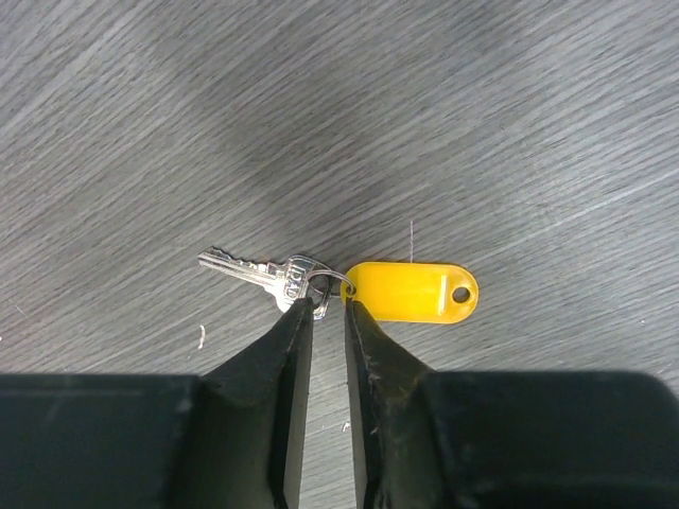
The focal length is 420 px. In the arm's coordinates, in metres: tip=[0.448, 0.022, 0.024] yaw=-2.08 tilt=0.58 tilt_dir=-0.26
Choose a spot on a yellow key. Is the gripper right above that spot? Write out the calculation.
Yellow key: at (399, 292)
Spot straight below the gripper: (331, 299)
Error right in the image ≈ 0.024 m
Error up in the image ≈ 0.006 m
Image right, in the arm's axes = (cos(yaw), sin(yaw)) = (cos(-2.08), sin(-2.08)) = (-0.487, -0.873)
Image up, in the arm's axes = (-sin(yaw), cos(yaw)) = (0.873, -0.487)
Move = error right × image right + error up × image up = 0.024 × (-0.487, -0.873) + 0.006 × (0.873, -0.487) = (-0.006, -0.024) m
Goal = tip + move = (0.448, 0.022) + (-0.006, -0.024) = (0.442, -0.002) m
Length of the move = √((-0.006)² + (-0.024)²) = 0.025 m
Lined up (within 0.02 m)? 0.025 ≥ 0.02, so no
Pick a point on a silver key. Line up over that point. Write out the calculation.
Silver key: at (286, 281)
Spot straight below the gripper: (331, 299)
Error right in the image ≈ -0.017 m
Error up in the image ≈ 0.006 m
Image right, in the arm's axes = (cos(yaw), sin(yaw)) = (cos(-2.08), sin(-2.08)) = (-0.487, -0.873)
Image up, in the arm's axes = (-sin(yaw), cos(yaw)) = (0.873, -0.487)
Move = error right × image right + error up × image up = -0.017 × (-0.487, -0.873) + 0.006 × (0.873, -0.487) = (0.014, 0.012) m
Goal = tip + move = (0.448, 0.022) + (0.014, 0.012) = (0.462, 0.034) m
Length of the move = √(0.014² + 0.012²) = 0.018 m
Lined up before the move (within 0.02 m)? 0.018 < 0.02, so yes
